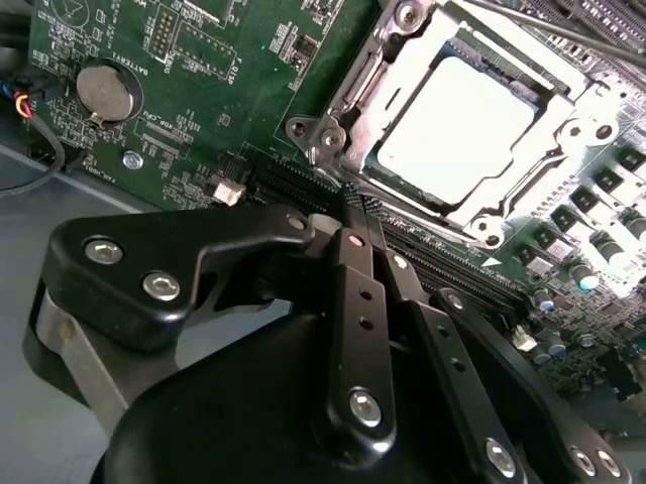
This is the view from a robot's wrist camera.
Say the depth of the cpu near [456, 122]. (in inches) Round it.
5 in, roughly.
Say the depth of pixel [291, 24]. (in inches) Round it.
5 in, roughly.
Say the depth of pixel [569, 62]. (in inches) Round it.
5 in, roughly.
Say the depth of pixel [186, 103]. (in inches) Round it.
6 in, roughly.
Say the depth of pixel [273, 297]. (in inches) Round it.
4 in, roughly.
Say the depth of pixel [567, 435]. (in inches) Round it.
3 in, roughly.
